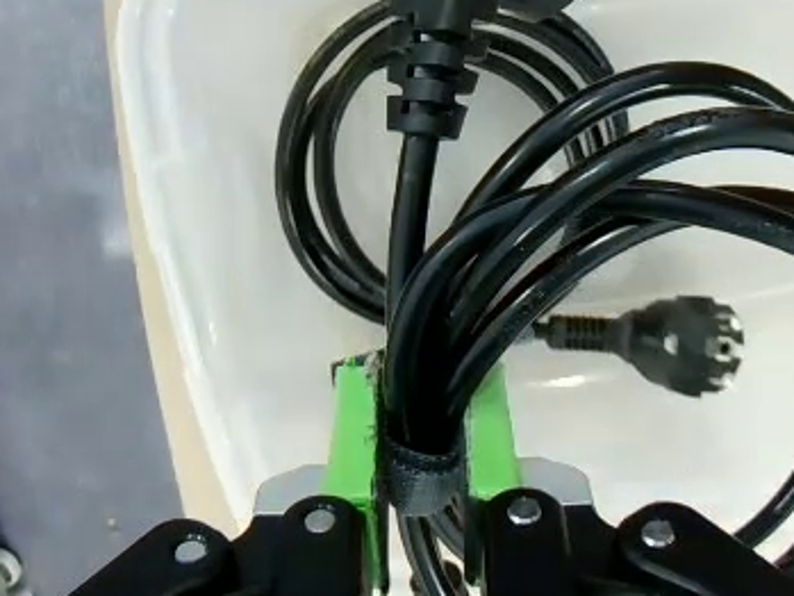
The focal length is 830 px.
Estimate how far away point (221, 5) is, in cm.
22.1
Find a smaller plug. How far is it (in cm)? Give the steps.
Position in the image: (683, 344)
Endpoints: (549, 345), (742, 345)
Apparent size = 742 - 549 = 193 px
Physical size: about 6.9 cm
Depth = focal length * physical size / apparent size = 830 * 6.9 / 193 = 29.7 cm
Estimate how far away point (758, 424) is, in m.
0.34
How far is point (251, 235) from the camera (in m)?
0.28
